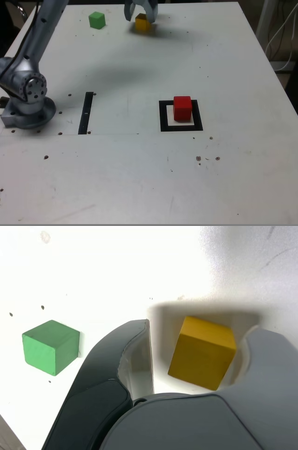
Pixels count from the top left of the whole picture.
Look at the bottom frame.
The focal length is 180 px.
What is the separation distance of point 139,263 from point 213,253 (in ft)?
0.19

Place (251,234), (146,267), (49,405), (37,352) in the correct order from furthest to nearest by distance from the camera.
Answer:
(49,405) → (37,352) → (146,267) → (251,234)

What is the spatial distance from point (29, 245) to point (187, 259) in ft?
0.51

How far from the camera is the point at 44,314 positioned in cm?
21.3

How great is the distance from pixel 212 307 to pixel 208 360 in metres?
0.05

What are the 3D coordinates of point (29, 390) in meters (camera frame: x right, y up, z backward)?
(-0.197, -0.087, -0.301)

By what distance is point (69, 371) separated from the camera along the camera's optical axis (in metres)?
0.24

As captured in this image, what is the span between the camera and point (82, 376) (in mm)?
77

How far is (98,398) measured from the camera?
0.07 m

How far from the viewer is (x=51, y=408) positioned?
0.30m

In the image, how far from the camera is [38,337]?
182mm

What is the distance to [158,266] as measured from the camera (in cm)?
15.0

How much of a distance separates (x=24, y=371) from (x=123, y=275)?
0.23 meters

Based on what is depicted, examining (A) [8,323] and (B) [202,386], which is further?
(A) [8,323]

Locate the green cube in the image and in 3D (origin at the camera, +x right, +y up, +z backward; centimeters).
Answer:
(51, 347), at (-9.3, -0.9, -17.6)

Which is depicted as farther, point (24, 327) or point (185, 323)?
point (24, 327)

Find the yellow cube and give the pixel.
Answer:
[204,354]

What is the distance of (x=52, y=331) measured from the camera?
0.645 ft

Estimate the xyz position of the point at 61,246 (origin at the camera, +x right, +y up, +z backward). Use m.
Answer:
(-0.080, 0.086, -0.168)
